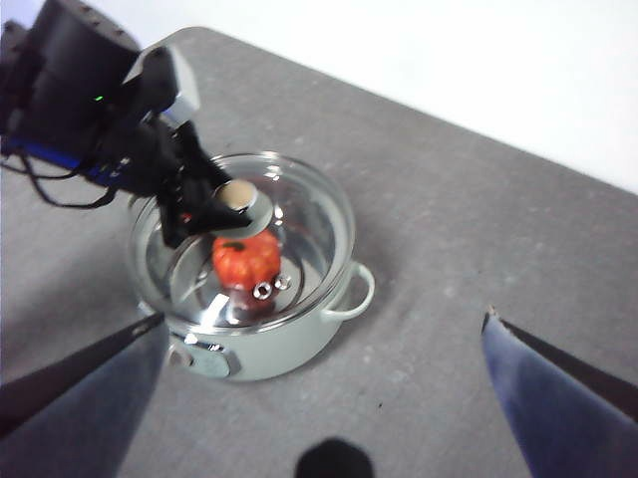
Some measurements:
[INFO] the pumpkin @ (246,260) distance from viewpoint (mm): 507
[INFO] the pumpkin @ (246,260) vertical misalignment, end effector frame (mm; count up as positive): -135
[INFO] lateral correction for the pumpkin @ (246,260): left
